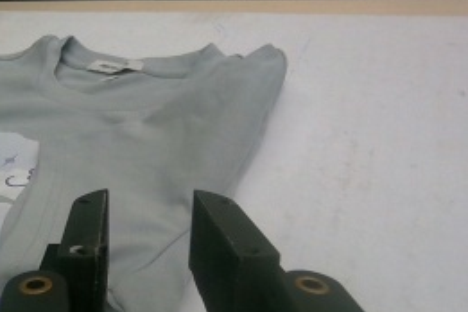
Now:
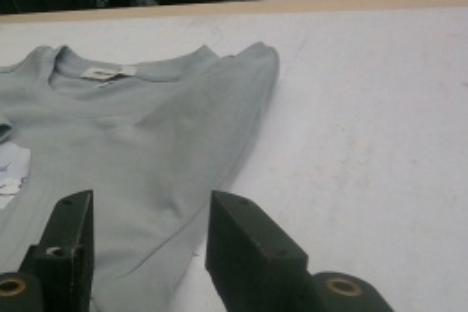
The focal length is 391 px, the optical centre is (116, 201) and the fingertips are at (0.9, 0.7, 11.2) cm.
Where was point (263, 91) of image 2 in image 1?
[271, 93]
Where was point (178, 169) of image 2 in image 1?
[188, 166]
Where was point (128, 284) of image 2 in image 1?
[144, 277]
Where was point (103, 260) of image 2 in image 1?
[118, 254]
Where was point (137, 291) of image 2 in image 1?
[153, 284]
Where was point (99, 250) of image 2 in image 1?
[114, 243]
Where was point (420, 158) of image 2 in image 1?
[419, 163]
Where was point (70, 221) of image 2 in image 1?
[90, 220]
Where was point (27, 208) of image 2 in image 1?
[39, 201]
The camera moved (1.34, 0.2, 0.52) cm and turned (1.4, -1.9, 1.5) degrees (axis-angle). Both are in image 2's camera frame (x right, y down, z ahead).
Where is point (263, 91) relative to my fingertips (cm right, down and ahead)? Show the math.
Same point in image 1: (271, 93)
Lens distortion: small
Corrected for the turn = (271, 93) rotated by (-1.4, 1.9, -1.5) degrees = (282, 98)
Disparity in x = 282 − 263 = 19 px
Pixels from centre = 282 − 116 = 166 px
Depth = (focal length × move right − pixels from centre × move ahead) / disparity = (391 × 1.34 − 166 × 0.52) / 19 = (523.94 − 86.32) / 19 = 437.62 / 19 = 23.0 cm
Right of the camera ≈ 8.8 cm
Down from the camera ≈ -6.6 cm
From the fingertips = (right, down, depth) − fingertips = (8.8, -6.6, 23.0) − (0.9, 0.7, 11.2) = (7.9, -7.3, 11.8) cm
Between the fingers? no
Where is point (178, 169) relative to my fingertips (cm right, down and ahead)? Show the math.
Same point in image 1: (188, 166)
Lens distortion: small
Corrected for the turn = (188, 166) rotated by (-1.4, 1.9, -1.5) degrees = (201, 173)
Disparity in x = 201 − 178 = 23 px
Pixels from centre = 201 − 116 = 85 px
Depth = (focal length × move right − pixels from centre × move ahead) / disparity = (391 × 1.34 − 85 × 0.52) / 23 = (523.94 − 44.2) / 23 = 479.74 / 23 = 20.9 cm
Right of the camera = (x − centre x) × depth / focal length = (178 − 116) × 20.9 / 391 = 3.3 cm
Down from the camera = (y − centre y) × depth / focal length = (169 − 201) × 20.9 / 391 = -1.7 cm
From the fingertips = (right, down, depth) − fingertips = (3.3, -1.7, 20.9) − (0.9, 0.7, 11.2) = (2.4, -2.4, 9.7) cm
Between the fingers? no
